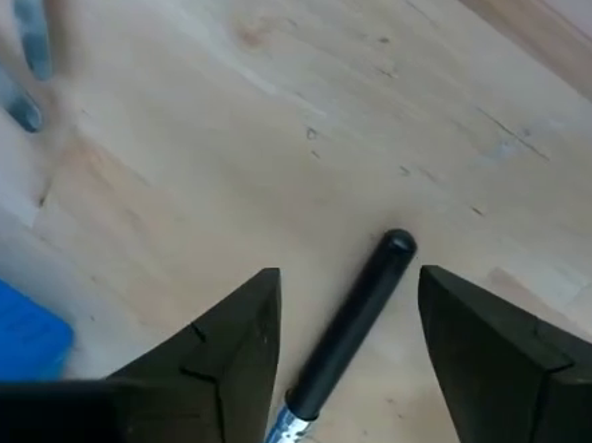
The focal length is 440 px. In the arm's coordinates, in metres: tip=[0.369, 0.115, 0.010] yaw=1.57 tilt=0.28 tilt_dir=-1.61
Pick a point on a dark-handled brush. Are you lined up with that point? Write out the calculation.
Dark-handled brush: pixel (347, 332)
Going straight down, the gripper lands at: (365, 278)
Offset right in the picture ~ -0.004 m
Offset up in the picture ~ -0.017 m
Picture right, in the arm's axes = (cos(yaw), sin(yaw)) = (cos(1.57), sin(1.57)) = (0.001, 1.000)
Picture up, in the arm's axes = (-sin(yaw), cos(yaw)) = (-1.000, 0.001)
Move = offset right * picture right + offset up * picture up = -0.004 * (0.001, 1.000) + (-0.017) * (-1.000, 0.001) = (0.017, -0.004) m
Goal = tip + move = (0.369, 0.115) + (0.017, -0.004) = (0.386, 0.111) m
Length of the move = sqrt(0.017**2 + (-0.004)**2) = 0.017 m
Lined up (within 0.02 m)? 0.017 < 0.02, so yes
